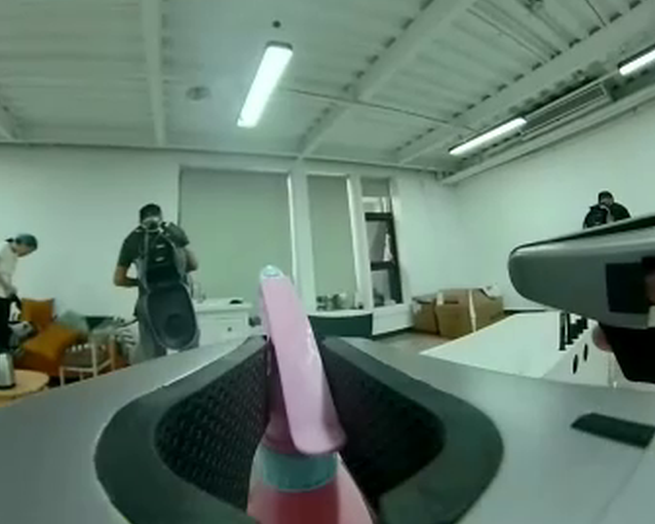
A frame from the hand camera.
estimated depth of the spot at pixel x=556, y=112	3.04 m.
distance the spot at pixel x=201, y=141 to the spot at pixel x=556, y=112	4.67 m.
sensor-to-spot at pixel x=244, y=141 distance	3.51 m.
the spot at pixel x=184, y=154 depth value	3.33 m.
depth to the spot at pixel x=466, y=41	2.00 m.
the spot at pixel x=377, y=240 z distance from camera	4.94 m.
